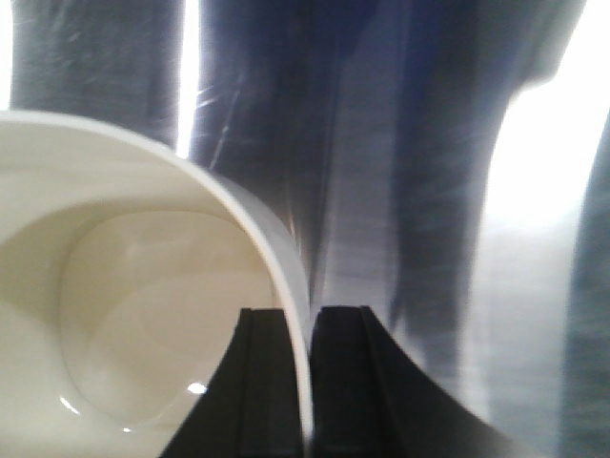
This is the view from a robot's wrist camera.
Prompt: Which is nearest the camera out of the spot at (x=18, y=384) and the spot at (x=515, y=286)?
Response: the spot at (x=18, y=384)

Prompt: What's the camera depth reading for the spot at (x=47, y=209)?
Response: roughly 13.9 centimeters

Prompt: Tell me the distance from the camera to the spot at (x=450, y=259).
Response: roughly 22.0 centimeters

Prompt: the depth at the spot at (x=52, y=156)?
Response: roughly 10.5 centimeters

